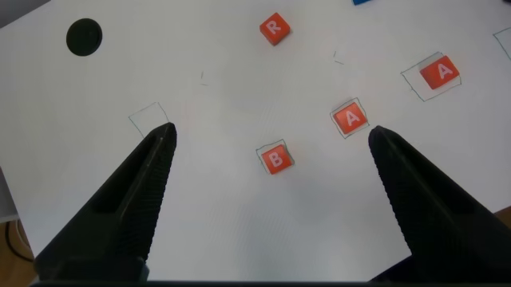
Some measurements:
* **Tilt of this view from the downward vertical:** 6 degrees
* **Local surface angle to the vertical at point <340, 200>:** 90 degrees
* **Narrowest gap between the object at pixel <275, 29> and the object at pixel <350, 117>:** 0.12 m
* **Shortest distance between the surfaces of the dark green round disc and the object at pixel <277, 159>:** 0.29 m
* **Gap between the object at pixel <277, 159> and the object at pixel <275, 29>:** 0.13 m
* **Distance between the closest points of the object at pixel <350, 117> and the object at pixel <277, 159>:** 0.07 m
